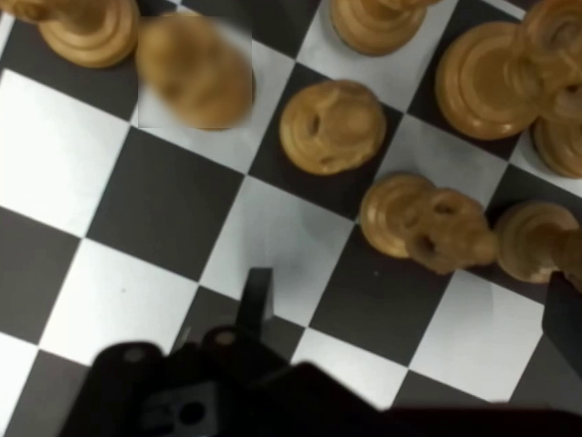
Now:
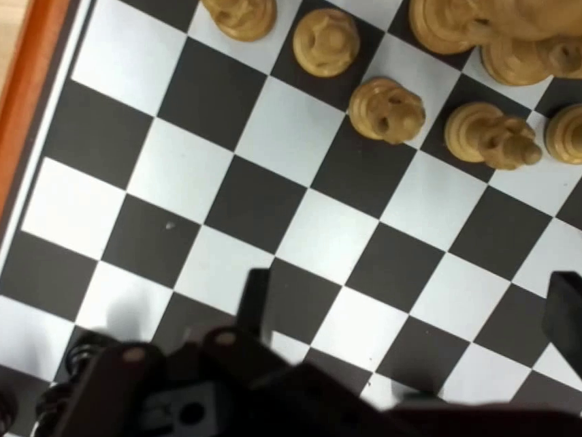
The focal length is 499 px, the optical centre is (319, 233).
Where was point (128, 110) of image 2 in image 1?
[44, 230]
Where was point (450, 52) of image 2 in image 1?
[494, 137]
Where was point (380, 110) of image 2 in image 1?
[422, 225]
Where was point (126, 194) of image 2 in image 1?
[39, 350]
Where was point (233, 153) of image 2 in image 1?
[197, 283]
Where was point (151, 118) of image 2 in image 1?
[77, 240]
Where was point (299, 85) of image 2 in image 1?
[289, 187]
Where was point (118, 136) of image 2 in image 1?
[31, 267]
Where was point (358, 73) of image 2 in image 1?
[371, 167]
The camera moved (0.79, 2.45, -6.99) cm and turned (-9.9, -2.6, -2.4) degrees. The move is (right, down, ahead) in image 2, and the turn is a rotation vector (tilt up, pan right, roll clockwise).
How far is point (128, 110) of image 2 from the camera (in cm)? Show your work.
In image 1: (44, 230)
Lens distortion: small
Corrected for the turn = (44, 230) rotated by (9.9, 2.6, 2.4) degrees = (70, 133)
Parallax in x = 70 - 128 = -58 px
Pixels from centre = 70 - 319 = -249 px
Depth = (focal length · move right - pixels from centre · move ahead) / parallax = (499 · 0.79 - (-249) · (-6.99)) / (-58) = (394.21 - 1740.51) / (-58) = -1346.3 / (-58) = 23.2 cm
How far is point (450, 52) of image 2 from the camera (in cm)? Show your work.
In image 1: (494, 137)
Lens distortion: small
Corrected for the turn = (494, 137) rotated by (9.9, 2.6, 2.4) degrees = (535, 50)
Parallax in x = 535 - 450 = 85 px
Pixels from centre = 535 - 319 = 216 px
Depth = (focal length · move right - pixels from centre · move ahead) / parallax = (499 · 0.79 - 216 · (-6.99)) / 85 = (394.21 - (-1509.84)) / 85 = 1904.05 / 85 = 22.4 cm
